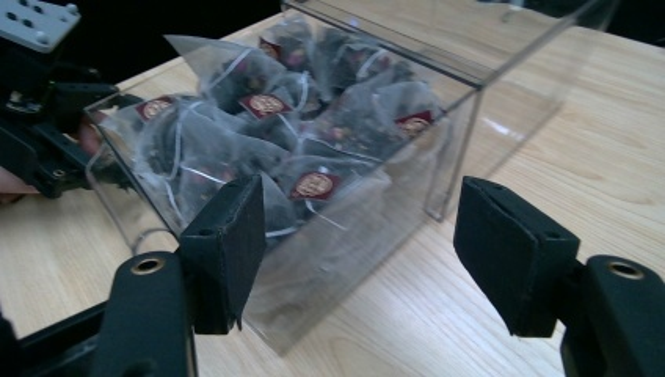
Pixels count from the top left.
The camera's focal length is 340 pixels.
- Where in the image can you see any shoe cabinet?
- Not found
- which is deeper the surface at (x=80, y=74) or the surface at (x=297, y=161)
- The surface at (x=80, y=74)
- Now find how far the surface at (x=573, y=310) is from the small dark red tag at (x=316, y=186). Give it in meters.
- 0.103 meters
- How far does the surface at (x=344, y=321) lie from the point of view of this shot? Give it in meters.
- 0.197 meters
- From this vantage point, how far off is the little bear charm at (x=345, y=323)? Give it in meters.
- Little bear charm not visible
